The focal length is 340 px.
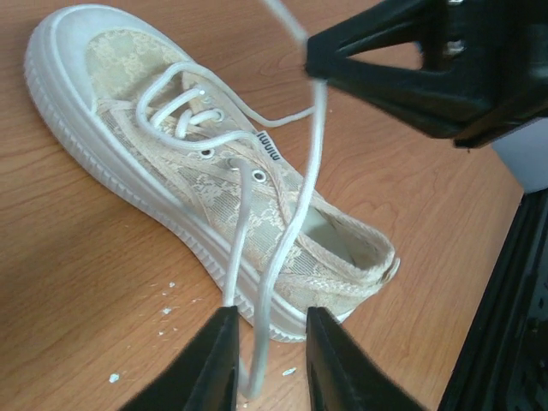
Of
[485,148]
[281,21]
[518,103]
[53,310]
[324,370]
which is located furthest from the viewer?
[485,148]

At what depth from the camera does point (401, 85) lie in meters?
0.140

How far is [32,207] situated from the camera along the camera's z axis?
0.592 feet

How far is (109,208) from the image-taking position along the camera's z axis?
7.89 inches

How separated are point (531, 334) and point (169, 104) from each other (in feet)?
1.390

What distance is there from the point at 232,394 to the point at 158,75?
7.33 inches

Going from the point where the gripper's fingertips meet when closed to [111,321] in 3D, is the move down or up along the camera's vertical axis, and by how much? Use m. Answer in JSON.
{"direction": "down", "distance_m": 0.027}

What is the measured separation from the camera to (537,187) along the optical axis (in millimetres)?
556

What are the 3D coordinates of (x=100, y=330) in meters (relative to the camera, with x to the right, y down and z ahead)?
(-0.090, 0.065, 0.175)

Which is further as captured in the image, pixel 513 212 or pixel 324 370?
pixel 513 212

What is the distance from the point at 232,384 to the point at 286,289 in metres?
0.098

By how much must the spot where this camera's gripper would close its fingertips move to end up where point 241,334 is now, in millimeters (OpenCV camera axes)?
(-19, 46, 116)

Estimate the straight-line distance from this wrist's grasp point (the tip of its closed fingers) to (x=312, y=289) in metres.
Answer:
0.086

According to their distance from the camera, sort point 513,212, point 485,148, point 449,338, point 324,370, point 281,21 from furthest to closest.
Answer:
point 485,148, point 513,212, point 281,21, point 449,338, point 324,370

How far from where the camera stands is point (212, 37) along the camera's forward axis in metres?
0.298

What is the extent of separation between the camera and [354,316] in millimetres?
260

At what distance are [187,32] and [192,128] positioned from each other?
14.7 cm

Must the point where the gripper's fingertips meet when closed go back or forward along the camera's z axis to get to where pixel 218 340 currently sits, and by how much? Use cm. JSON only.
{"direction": "back", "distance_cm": 2.4}

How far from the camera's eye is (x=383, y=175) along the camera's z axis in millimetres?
345

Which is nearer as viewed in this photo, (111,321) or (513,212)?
(111,321)

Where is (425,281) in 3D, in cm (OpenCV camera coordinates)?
(14.7, 7.0, 31.7)

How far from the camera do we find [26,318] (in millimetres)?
162

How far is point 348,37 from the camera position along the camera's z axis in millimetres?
151

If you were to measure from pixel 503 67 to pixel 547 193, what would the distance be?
559 mm

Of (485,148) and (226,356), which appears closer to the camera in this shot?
(226,356)

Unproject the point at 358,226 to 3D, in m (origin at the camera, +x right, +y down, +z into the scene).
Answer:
(0.051, 0.011, 0.196)

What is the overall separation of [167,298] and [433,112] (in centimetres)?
17.1
